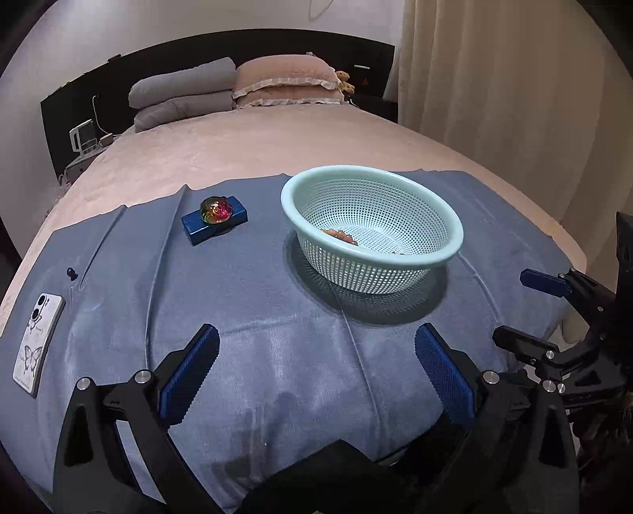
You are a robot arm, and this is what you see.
Let me know the depth of the surface at x=376, y=137. (in metres)

Around 0.710 m.

Checking: how far is the surface at x=107, y=243 from my camera right now? (in metres)

Around 0.284 m.

Tell me the distance from the camera to the surface at x=417, y=100. (in metres)

Around 1.298 m.

